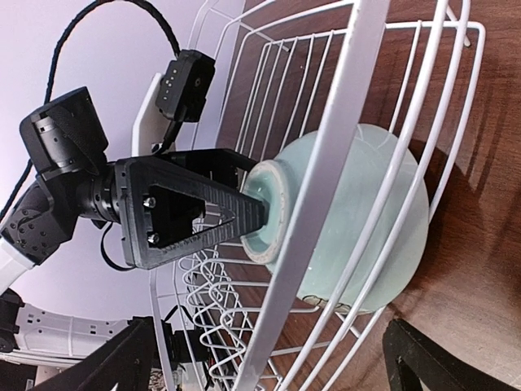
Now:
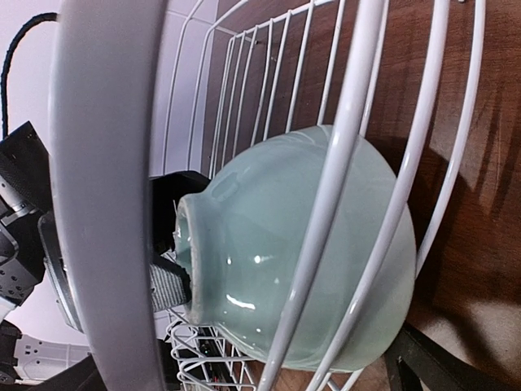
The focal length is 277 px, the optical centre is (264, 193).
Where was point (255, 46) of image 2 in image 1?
[292, 54]
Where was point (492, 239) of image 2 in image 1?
[477, 207]
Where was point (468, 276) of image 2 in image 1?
[460, 234]
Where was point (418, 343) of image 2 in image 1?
on the gripper
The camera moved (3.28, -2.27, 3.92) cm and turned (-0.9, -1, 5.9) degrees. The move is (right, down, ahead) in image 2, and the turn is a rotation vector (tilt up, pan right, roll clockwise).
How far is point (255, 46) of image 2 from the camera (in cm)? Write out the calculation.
Match in image 1: (292, 54)
Lens distortion: too large to triangulate
Depth by eye ≈ 27.2 cm
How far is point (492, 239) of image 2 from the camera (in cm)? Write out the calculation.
Match in image 1: (477, 207)
Lens distortion: too large to triangulate
Depth by eye ≈ 7.5 cm
